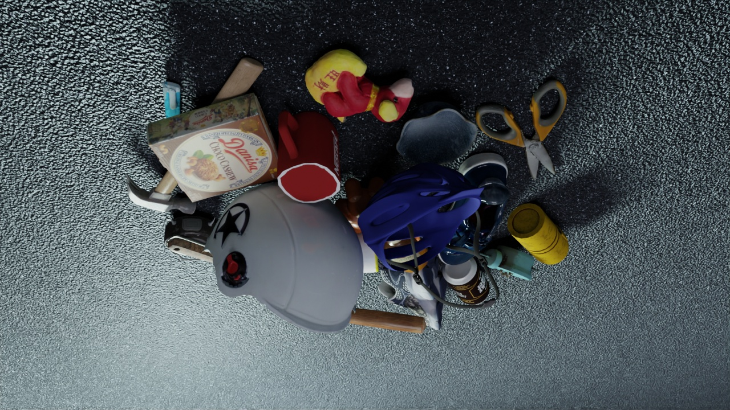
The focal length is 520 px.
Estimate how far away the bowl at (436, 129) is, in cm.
73.3
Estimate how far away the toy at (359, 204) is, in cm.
88.6
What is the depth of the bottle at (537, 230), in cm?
98.0
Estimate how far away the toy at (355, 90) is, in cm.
67.2
